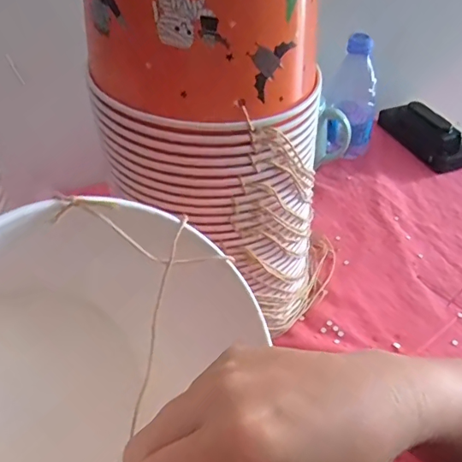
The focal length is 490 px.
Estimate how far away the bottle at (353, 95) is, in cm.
65.5
